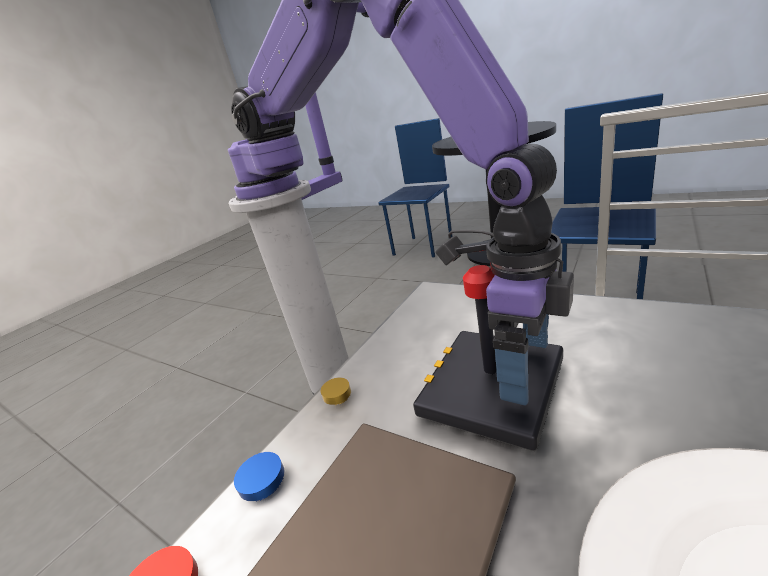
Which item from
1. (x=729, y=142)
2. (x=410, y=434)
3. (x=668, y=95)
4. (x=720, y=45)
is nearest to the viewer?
(x=410, y=434)

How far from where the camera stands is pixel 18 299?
10.500 feet

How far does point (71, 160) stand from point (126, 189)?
1.567 feet

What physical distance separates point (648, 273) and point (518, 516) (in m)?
2.163

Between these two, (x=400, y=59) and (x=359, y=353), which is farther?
(x=400, y=59)

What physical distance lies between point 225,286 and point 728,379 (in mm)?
3186

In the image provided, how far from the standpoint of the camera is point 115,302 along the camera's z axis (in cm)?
331.2

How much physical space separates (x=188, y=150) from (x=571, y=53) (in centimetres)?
388.3

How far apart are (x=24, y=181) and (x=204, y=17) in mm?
2635

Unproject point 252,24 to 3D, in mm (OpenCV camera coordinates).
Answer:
(-1449, -2903, 4209)

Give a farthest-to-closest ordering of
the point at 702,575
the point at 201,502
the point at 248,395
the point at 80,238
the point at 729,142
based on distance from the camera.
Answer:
the point at 80,238
the point at 248,395
the point at 201,502
the point at 729,142
the point at 702,575

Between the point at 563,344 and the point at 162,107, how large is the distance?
477.6 centimetres

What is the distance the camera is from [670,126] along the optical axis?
110.61 inches

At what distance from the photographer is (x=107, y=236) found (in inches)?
145.73

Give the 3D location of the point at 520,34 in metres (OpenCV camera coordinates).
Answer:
(1.075, -1.997, 3.010)

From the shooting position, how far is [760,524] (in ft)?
0.947

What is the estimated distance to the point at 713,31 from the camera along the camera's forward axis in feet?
8.124

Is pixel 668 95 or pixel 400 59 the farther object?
pixel 400 59

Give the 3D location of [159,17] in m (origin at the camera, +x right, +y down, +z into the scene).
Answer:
(-2.307, -2.780, 3.927)

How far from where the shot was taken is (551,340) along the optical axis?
0.535m

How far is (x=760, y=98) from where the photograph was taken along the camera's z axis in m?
0.762

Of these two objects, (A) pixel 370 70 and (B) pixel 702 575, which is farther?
(A) pixel 370 70

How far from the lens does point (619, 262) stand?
220.7cm
